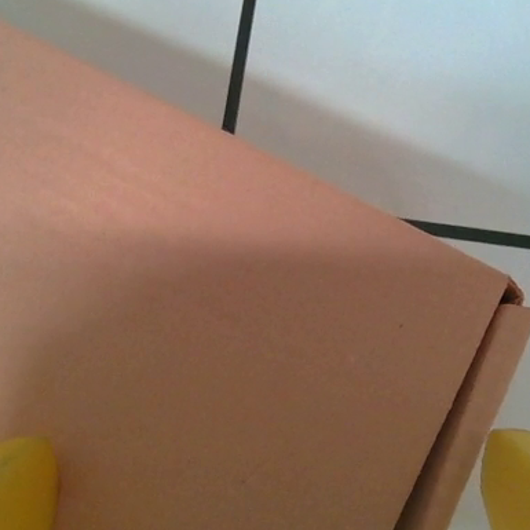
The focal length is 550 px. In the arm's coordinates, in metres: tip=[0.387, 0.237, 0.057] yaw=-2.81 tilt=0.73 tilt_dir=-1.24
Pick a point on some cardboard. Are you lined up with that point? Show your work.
Cardboard: pixel (245, 357)
Where the gripper would land if lowered straight down: (267, 462)
Error right in the image ≈ -0.003 m
Error up in the image ≈ 0.018 m
Image right, in the arm's axes = (cos(yaw), sin(yaw)) = (cos(-2.81), sin(-2.81)) = (-0.946, -0.326)
Image up, in the arm's axes = (-sin(yaw), cos(yaw)) = (0.326, -0.946)
Move = error right × image right + error up × image up = -0.003 × (-0.946, -0.326) + 0.018 × (0.326, -0.946) = (0.009, -0.016) m
Target = tip + move = (0.387, 0.237) + (0.009, -0.016) = (0.396, 0.221) m
Distance to move = √(0.009² + (-0.016)²) = 0.018 m
Lined up (within 0.02 m)? 0.018 < 0.02, so yes
